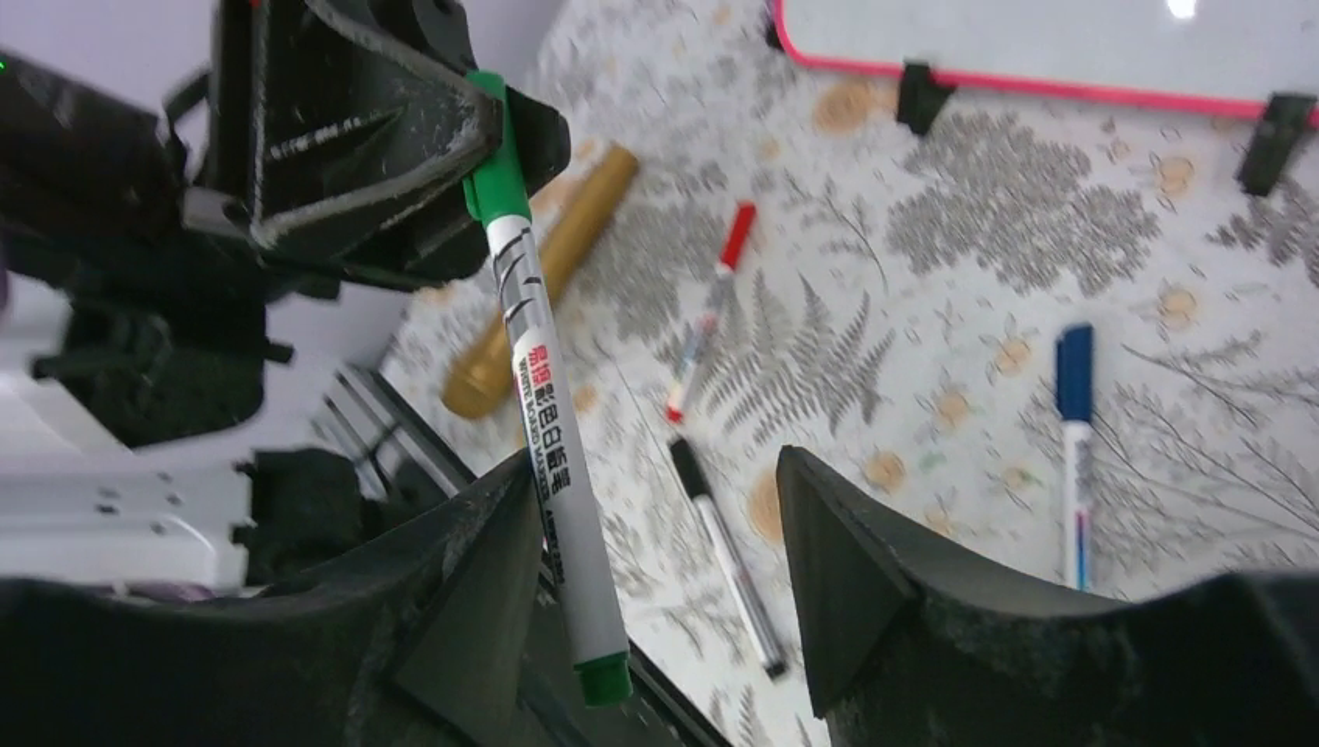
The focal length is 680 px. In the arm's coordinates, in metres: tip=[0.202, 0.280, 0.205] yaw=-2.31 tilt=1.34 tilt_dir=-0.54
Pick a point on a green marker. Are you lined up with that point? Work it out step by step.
Green marker: at (492, 187)
Going straight down, the gripper lands at: (662, 464)
Gap right in the picture ~ -0.012 m
Gap up in the picture ~ 0.055 m
Picture right, in the arm's axes = (cos(yaw), sin(yaw)) = (cos(-2.31), sin(-2.31)) = (-0.674, -0.739)
Picture up, in the arm's axes = (-sin(yaw), cos(yaw)) = (0.739, -0.674)
Move = gap right * picture right + gap up * picture up = -0.012 * (-0.674, -0.739) + 0.055 * (0.739, -0.674) = (0.049, -0.028) m
New position = tip + move = (0.202, 0.280) + (0.049, -0.028) = (0.251, 0.252) m
Length of the move = sqrt(0.049**2 + (-0.028)**2) = 0.056 m
Lined up (within 0.02 m)? 0.056 >= 0.02, so no
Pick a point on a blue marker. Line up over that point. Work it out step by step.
Blue marker: at (1074, 377)
Going straight down, the gripper lands at: (662, 464)
Gap right in the picture ~ 0.062 m
Gap up in the picture ~ 0.067 m
Picture right, in the arm's axes = (cos(yaw), sin(yaw)) = (cos(-2.31), sin(-2.31)) = (-0.674, -0.739)
Picture up, in the arm's axes = (-sin(yaw), cos(yaw)) = (0.739, -0.674)
Move = gap right * picture right + gap up * picture up = 0.062 * (-0.674, -0.739) + 0.067 * (0.739, -0.674) = (0.008, -0.091) m
New position = tip + move = (0.202, 0.280) + (0.008, -0.091) = (0.210, 0.189) m
Length of the move = sqrt(0.008**2 + (-0.091)**2) = 0.091 m
Already lined up (within 0.02 m)? 0.091 >= 0.02, so no
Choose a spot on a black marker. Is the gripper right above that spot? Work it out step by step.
Black marker: at (680, 450)
Going straight down, the gripper lands at: (662, 464)
Gap right in the picture ~ -0.141 m (measured parallel to the ground, though from here the point appears right of the landing spot)
Gap up in the picture ~ 0.074 m
Picture right, in the arm's axes = (cos(yaw), sin(yaw)) = (cos(-2.31), sin(-2.31)) = (-0.674, -0.739)
Picture up, in the arm's axes = (-sin(yaw), cos(yaw)) = (0.739, -0.674)
Move = gap right * picture right + gap up * picture up = -0.141 * (-0.674, -0.739) + 0.074 * (0.739, -0.674) = (0.150, 0.054) m
New position = tip + move = (0.202, 0.280) + (0.150, 0.054) = (0.352, 0.334) m
Length of the move = sqrt(0.150**2 + 0.054**2) = 0.159 m
Lined up (within 0.02 m)? 0.159 >= 0.02, so no
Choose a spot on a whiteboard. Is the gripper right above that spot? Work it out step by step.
Whiteboard: at (1196, 55)
Going straight down, the gripper lands at: (662, 464)
Gap right in the picture ~ 0.130 m
Gap up in the picture ~ 0.172 m
Picture right, in the arm's axes = (cos(yaw), sin(yaw)) = (cos(-2.31), sin(-2.31)) = (-0.674, -0.739)
Picture up, in the arm's axes = (-sin(yaw), cos(yaw)) = (0.739, -0.674)
Move = gap right * picture right + gap up * picture up = 0.130 * (-0.674, -0.739) + 0.172 * (0.739, -0.674) = (0.039, -0.212) m
New position = tip + move = (0.202, 0.280) + (0.039, -0.212) = (0.241, 0.068) m
Length of the move = sqrt(0.039**2 + (-0.212)**2) = 0.216 m
Lined up (within 0.02 m)? 0.216 >= 0.02, so no
